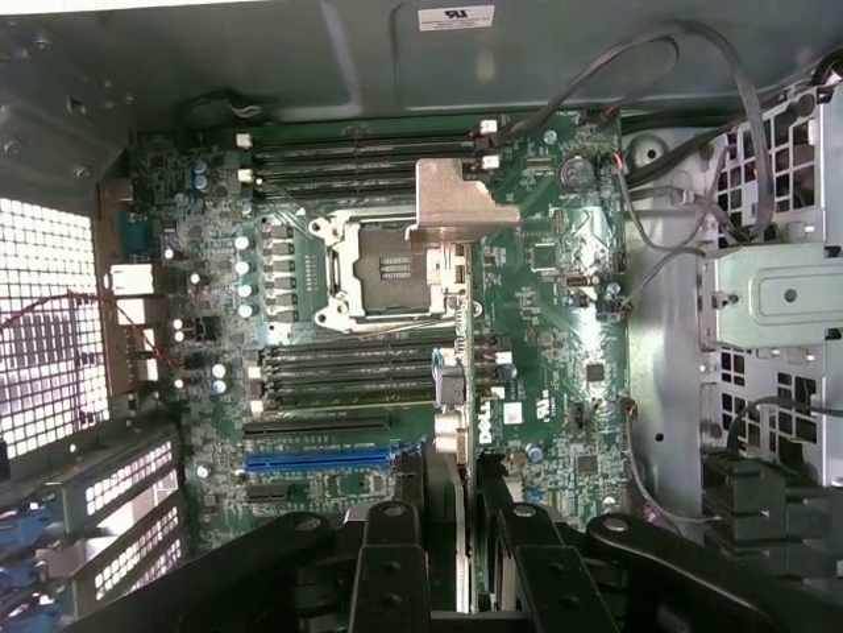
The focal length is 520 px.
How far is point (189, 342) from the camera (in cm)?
31.8
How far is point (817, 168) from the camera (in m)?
0.249
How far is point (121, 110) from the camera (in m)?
0.263
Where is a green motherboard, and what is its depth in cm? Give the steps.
Position in the image: (308, 335)
Endpoints: (166, 343), (622, 311)
Apparent size = sqrt((622 - 166)^2 + (343 - 311)^2) = 457 px
Physical size ≈ 27.8 cm
Distance from the camera = focal length * physical size / apparent size = 520 * 27.8 / 457 = 31.6 cm
